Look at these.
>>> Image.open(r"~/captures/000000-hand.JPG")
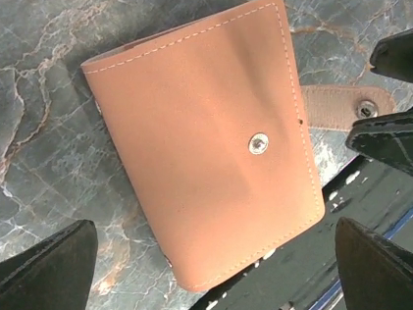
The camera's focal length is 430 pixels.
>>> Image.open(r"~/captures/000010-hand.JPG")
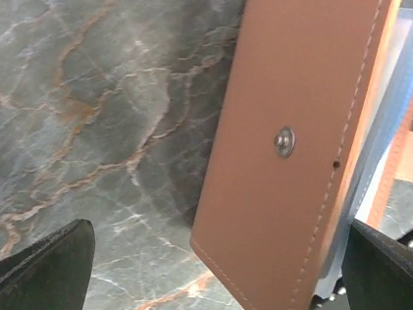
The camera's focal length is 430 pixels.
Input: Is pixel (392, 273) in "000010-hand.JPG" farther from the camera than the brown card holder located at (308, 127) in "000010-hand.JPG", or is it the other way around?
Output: the brown card holder located at (308, 127) in "000010-hand.JPG"
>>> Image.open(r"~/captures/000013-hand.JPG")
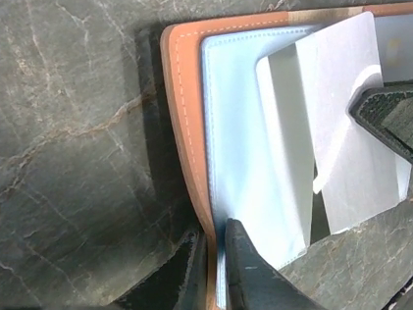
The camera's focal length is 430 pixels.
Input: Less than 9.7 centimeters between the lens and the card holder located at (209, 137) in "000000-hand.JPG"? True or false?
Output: false
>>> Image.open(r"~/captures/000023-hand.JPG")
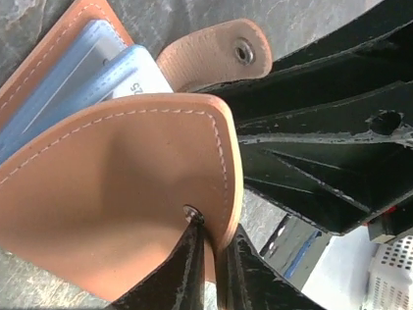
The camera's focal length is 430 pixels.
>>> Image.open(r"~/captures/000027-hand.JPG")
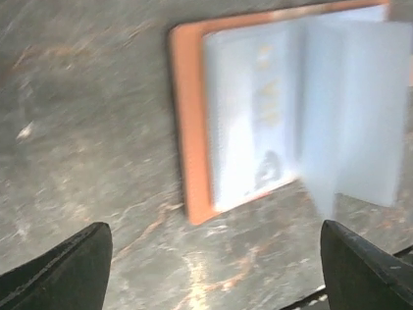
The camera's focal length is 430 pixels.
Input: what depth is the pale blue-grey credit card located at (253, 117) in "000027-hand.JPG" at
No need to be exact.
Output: 22 centimeters
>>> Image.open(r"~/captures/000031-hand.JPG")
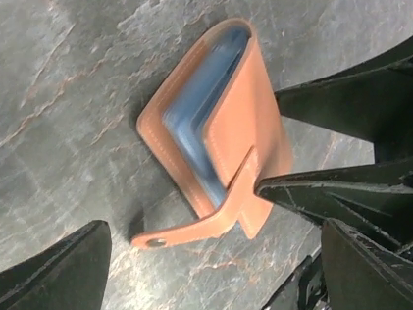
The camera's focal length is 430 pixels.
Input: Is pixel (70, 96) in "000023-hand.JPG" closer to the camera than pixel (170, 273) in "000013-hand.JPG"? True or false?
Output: false
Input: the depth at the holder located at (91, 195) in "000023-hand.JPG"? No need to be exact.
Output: 12 centimeters
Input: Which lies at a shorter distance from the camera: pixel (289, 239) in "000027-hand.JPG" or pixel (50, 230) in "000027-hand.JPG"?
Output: pixel (50, 230) in "000027-hand.JPG"
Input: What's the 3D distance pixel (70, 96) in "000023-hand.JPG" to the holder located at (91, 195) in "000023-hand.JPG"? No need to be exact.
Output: 3 centimeters
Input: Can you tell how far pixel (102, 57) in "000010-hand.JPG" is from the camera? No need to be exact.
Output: 15 centimeters
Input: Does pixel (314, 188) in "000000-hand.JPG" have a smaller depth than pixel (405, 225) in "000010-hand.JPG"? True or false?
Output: true
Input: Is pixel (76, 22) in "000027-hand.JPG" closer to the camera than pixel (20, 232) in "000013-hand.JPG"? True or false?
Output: false
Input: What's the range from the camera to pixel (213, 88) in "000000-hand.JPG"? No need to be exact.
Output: 16 centimeters
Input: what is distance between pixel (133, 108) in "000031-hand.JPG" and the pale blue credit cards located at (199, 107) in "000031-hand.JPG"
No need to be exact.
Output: 3 centimeters
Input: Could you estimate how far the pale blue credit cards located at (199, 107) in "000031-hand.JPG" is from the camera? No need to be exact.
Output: 19 centimeters
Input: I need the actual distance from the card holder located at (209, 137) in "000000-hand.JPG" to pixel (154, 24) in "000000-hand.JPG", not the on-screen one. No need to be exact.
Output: 5 centimeters
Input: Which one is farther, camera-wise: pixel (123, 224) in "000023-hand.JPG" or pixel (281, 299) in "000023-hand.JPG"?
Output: pixel (123, 224) in "000023-hand.JPG"
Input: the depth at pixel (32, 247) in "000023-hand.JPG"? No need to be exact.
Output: 12 centimeters
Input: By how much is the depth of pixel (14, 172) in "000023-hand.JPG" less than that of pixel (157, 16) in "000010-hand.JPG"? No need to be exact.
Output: 5 centimeters
